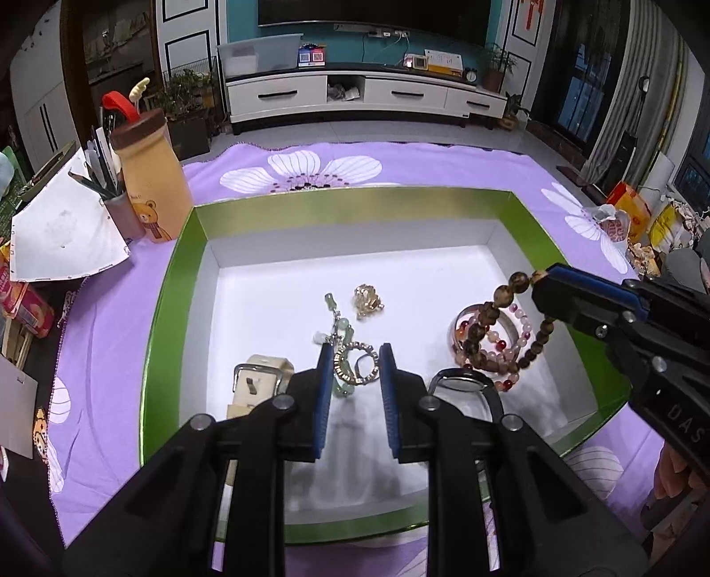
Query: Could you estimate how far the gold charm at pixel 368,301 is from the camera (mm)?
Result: It's about 204 millimetres away.
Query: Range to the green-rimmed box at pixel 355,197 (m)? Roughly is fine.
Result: That's 0.20 metres.
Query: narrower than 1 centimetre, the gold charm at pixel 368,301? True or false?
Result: False
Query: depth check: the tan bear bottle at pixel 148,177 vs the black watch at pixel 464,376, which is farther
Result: It would be the tan bear bottle.
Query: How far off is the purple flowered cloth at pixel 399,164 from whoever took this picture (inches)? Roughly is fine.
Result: The camera is 15 inches from the purple flowered cloth at pixel 399,164.
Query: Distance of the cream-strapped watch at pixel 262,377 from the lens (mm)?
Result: It's 118 millimetres away.
